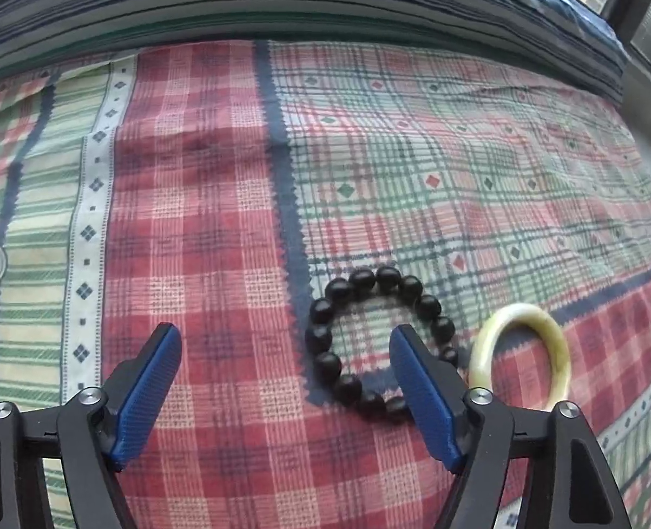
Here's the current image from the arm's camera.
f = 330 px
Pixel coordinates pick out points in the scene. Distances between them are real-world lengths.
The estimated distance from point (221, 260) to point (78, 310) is 3.0in.
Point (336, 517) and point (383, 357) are 3.0in apart.
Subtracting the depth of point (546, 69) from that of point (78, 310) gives -6.4in.
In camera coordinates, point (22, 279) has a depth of 4.8in.
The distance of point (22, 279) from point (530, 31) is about 19.3in.
